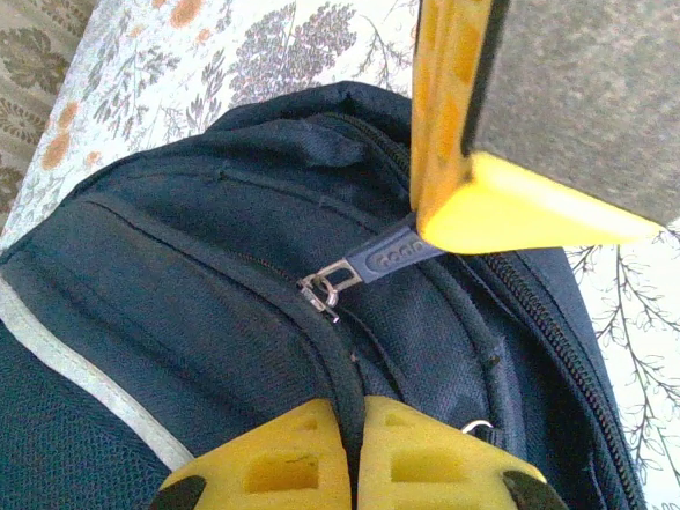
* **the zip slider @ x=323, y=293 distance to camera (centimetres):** 11
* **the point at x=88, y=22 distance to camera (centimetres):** 50
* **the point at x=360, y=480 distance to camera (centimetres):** 6
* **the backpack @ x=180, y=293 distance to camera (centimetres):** 13
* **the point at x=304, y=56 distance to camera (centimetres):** 30
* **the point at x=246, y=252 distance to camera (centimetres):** 15
